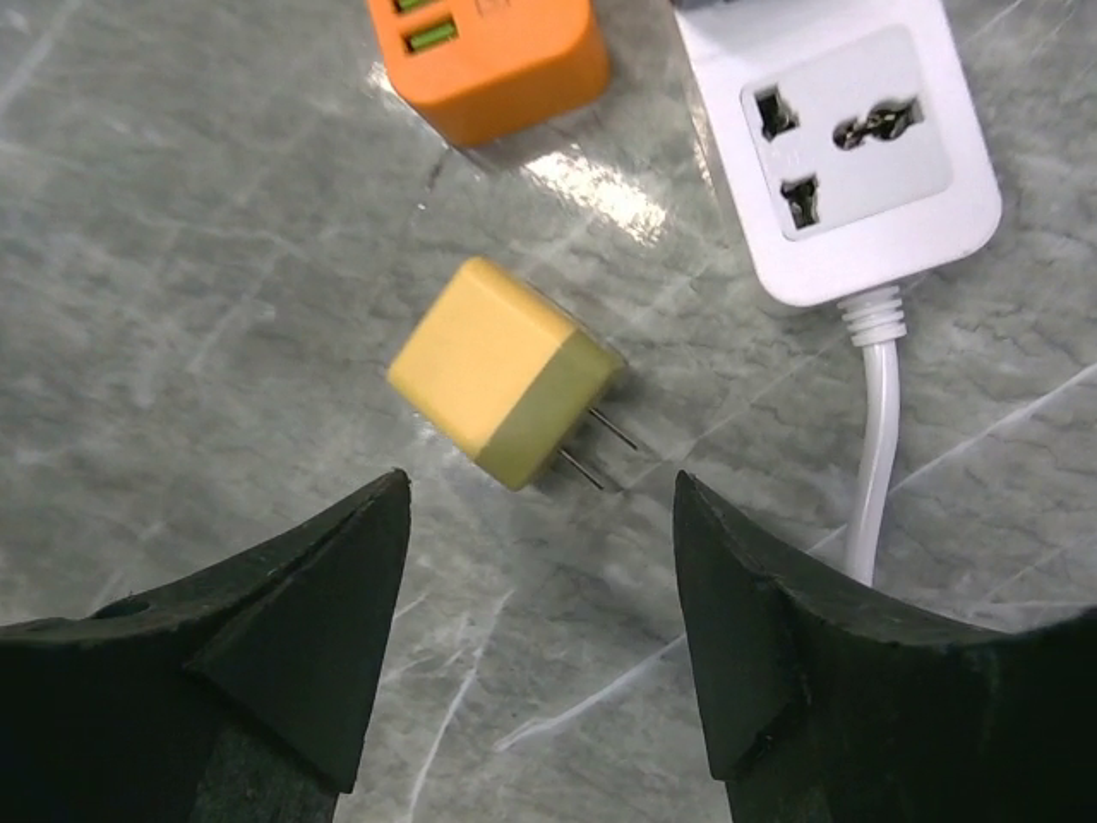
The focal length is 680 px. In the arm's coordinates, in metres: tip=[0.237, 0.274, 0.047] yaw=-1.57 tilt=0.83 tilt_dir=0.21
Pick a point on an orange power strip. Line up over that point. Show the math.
Orange power strip: at (485, 67)
Where the gripper would land: (572, 466)
Gap right in the image ≈ -0.013 m
Gap up in the image ≈ 0.094 m
Image right, in the arm's axes = (cos(yaw), sin(yaw)) = (cos(-1.57), sin(-1.57)) = (0.001, -1.000)
Image up, in the arm's axes = (-sin(yaw), cos(yaw)) = (1.000, 0.001)
Move = gap right × image right + gap up × image up = -0.013 × (0.001, -1.000) + 0.094 × (1.000, 0.001) = (0.094, 0.013) m
Target = tip + move = (0.237, 0.274) + (0.094, 0.013) = (0.331, 0.287) m
Distance to move = √(0.094² + 0.013²) = 0.095 m
Lined up to begin with (within 0.02 m)? 0.095 ≥ 0.02, so no
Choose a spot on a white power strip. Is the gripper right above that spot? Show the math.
White power strip: at (847, 132)
Where the gripper would land: (572, 466)
Gap right in the image ≈ 0.063 m
Gap up in the image ≈ 0.075 m
Image right, in the arm's axes = (cos(yaw), sin(yaw)) = (cos(-1.57), sin(-1.57)) = (0.001, -1.000)
Image up, in the arm's axes = (-sin(yaw), cos(yaw)) = (1.000, 0.001)
Move = gap right × image right + gap up × image up = 0.063 × (0.001, -1.000) + 0.075 × (1.000, 0.001) = (0.075, -0.063) m
Target = tip + move = (0.237, 0.274) + (0.075, -0.063) = (0.312, 0.211) m
Distance to move = √(0.075² + (-0.063)²) = 0.098 m
Lined up (within 0.02 m)? 0.098 ≥ 0.02, so no
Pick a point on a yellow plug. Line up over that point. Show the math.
Yellow plug: at (501, 369)
Where the gripper would land: (572, 466)
Gap right in the image ≈ -0.011 m
Gap up in the image ≈ 0.026 m
Image right, in the arm's axes = (cos(yaw), sin(yaw)) = (cos(-1.57), sin(-1.57)) = (0.001, -1.000)
Image up, in the arm's axes = (-sin(yaw), cos(yaw)) = (1.000, 0.001)
Move = gap right × image right + gap up × image up = -0.011 × (0.001, -1.000) + 0.026 × (1.000, 0.001) = (0.026, 0.011) m
Target = tip + move = (0.237, 0.274) + (0.026, 0.011) = (0.263, 0.285) m
Distance to move = √(0.026² + 0.011²) = 0.028 m
Lined up to begin with (within 0.02 m)? 0.028 ≥ 0.02, so no
